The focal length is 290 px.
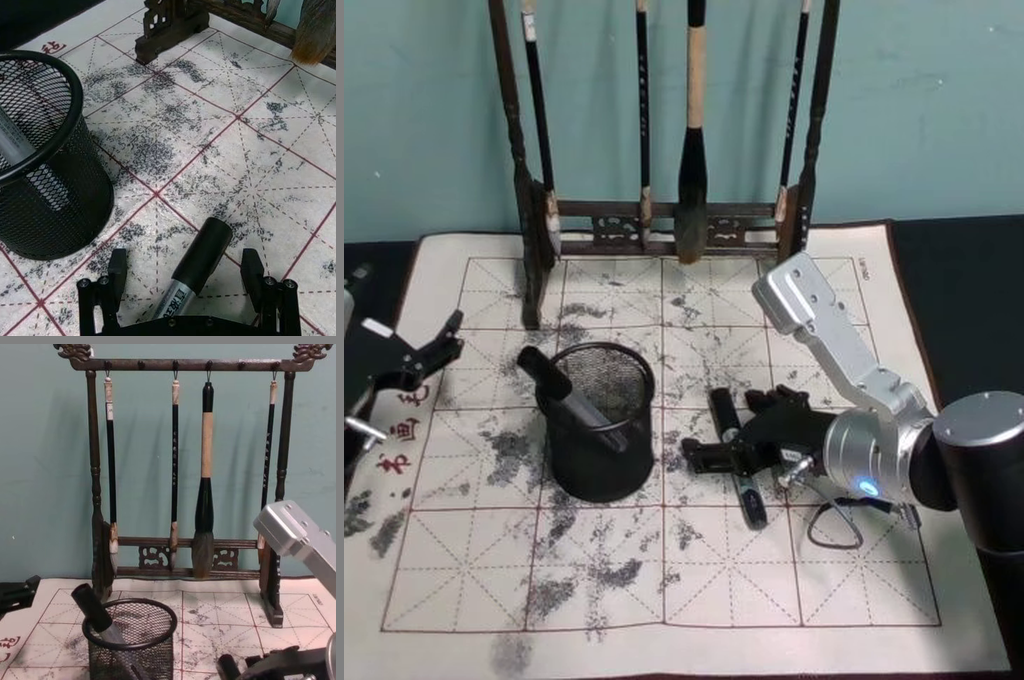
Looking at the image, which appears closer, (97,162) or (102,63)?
(97,162)

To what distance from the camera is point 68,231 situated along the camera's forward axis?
0.17m

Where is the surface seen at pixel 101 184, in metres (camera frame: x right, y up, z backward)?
(-0.043, -0.011, -0.185)

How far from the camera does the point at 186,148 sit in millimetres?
231

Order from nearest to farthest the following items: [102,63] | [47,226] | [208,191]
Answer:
[47,226] → [208,191] → [102,63]

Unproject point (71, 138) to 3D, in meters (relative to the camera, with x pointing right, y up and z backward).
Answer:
(-0.045, 0.014, -0.134)

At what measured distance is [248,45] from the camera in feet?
1.00

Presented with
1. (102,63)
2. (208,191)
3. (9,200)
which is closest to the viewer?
(9,200)

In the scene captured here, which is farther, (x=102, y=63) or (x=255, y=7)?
(x=102, y=63)

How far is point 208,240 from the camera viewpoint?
0.568 feet

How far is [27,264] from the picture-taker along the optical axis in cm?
18.6

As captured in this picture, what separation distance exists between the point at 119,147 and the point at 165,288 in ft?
0.38

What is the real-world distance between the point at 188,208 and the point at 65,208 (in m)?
0.09

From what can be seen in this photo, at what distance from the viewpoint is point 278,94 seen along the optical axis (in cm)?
26.2

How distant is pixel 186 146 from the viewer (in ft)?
0.76

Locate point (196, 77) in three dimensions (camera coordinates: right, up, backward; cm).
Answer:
(2.8, 8.9, -27.8)

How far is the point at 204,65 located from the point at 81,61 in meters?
0.13

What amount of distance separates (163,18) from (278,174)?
18.8 centimetres

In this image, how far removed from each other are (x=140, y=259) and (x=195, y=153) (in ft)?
0.30

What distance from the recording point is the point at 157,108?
0.841 feet

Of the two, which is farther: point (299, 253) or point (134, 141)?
point (134, 141)

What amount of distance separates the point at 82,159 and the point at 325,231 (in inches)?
6.36

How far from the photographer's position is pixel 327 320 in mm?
161
